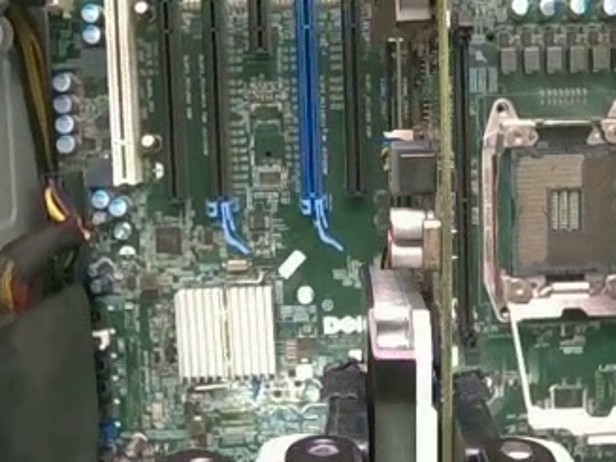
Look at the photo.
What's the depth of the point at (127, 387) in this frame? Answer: It's 35.7 cm away.
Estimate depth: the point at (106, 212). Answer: Roughly 34.0 cm.
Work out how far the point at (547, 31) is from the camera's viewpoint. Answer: About 32.3 cm from the camera.
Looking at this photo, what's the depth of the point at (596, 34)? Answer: Depth: 32.2 cm.
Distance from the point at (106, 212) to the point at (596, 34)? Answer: Best guess: 23.5 cm.
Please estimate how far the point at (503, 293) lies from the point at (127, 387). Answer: Best guess: 18.0 cm.
